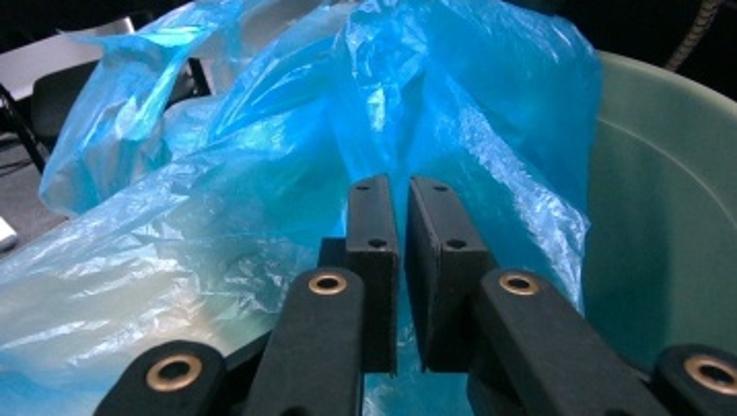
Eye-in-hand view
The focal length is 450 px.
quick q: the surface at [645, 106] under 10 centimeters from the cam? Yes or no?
No

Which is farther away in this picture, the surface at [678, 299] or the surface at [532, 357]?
surface at [678, 299]

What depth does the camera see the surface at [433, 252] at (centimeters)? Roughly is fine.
8

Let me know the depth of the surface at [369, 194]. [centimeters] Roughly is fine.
10

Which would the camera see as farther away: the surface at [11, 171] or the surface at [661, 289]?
surface at [11, 171]

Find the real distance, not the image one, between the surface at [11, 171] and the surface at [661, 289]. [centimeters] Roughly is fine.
207

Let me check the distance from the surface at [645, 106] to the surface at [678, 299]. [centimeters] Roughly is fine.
9

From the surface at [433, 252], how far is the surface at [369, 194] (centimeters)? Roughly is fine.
3

